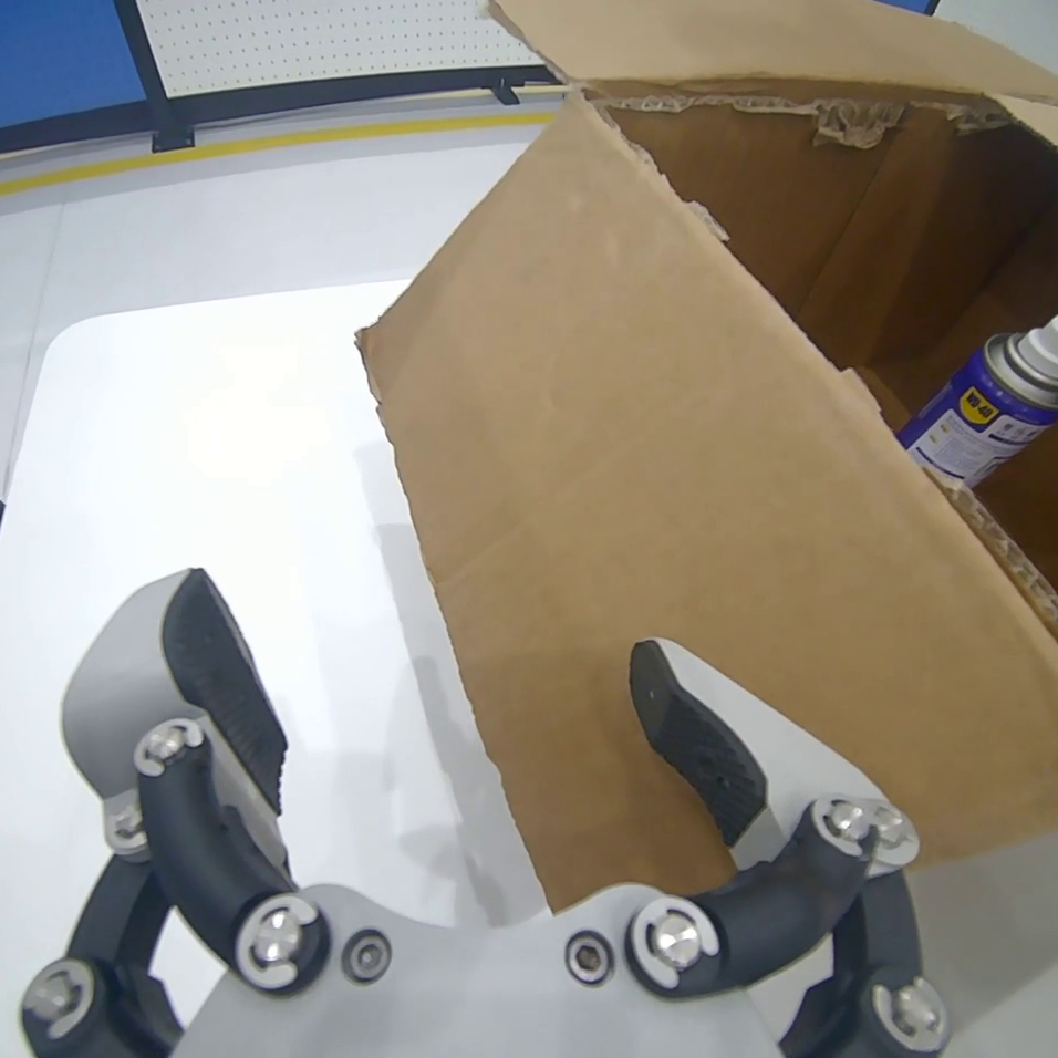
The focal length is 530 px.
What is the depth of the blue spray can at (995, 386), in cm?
21.9
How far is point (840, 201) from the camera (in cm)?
22.5
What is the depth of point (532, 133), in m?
1.70
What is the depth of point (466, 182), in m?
1.55
